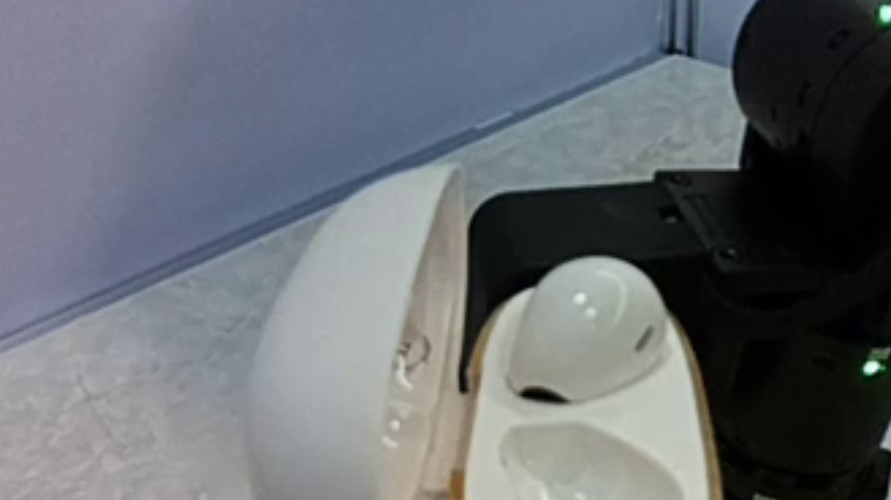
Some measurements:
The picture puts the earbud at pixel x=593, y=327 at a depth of 9 cm.
